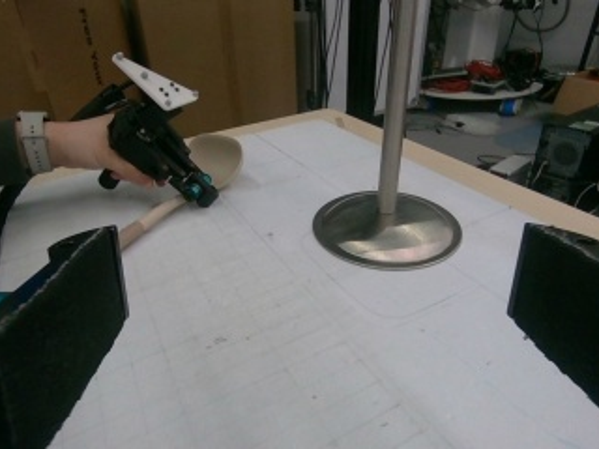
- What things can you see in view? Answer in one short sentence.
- I can see a large wooden spoon, a metal stand with a round base, a hand with a black device, a white tabletop and cardboard boxes.
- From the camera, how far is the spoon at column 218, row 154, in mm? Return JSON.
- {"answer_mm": 539}
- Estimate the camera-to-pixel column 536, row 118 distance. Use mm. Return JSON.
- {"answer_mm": 2694}
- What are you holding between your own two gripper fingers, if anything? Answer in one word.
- Nothing
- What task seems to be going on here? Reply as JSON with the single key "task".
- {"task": "a person is using a black hand-held device to handle a large wooden spoon on a table"}
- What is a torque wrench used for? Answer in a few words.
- Tightening bolts to a set torque
